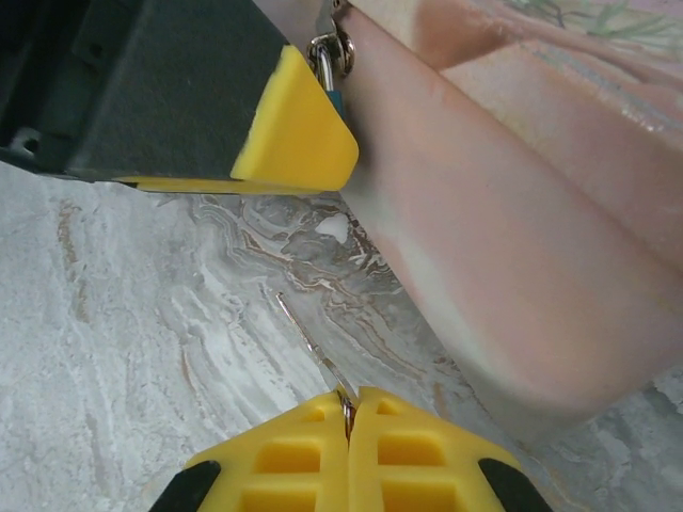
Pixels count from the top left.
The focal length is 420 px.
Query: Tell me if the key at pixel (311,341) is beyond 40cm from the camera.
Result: No
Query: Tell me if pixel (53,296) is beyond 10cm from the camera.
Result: Yes
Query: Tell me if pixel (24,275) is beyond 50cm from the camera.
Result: No
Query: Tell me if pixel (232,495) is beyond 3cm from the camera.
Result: Yes
